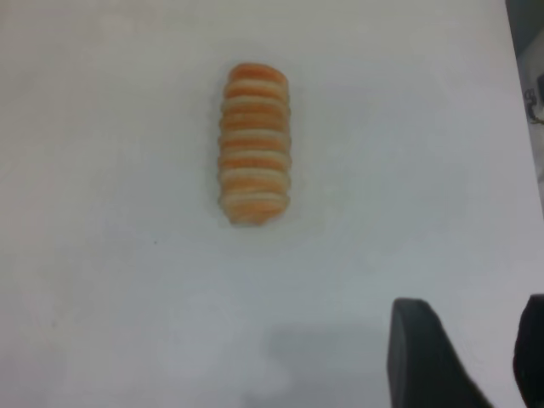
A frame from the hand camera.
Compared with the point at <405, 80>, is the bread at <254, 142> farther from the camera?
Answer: No
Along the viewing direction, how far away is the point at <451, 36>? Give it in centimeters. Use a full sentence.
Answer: The estimated depth of the point at <451, 36> from the camera is 52.1cm.
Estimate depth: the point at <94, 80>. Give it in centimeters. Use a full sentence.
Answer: Along the camera's viewing axis, the point at <94, 80> is 48.0cm out.
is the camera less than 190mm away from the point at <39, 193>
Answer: No
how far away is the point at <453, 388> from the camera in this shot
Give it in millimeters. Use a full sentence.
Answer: In camera coordinates, the point at <453, 388> has a depth of 86mm.
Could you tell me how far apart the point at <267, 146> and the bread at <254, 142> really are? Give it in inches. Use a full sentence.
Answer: Measured point to point, the point at <267, 146> and the bread at <254, 142> are 0.4in apart.
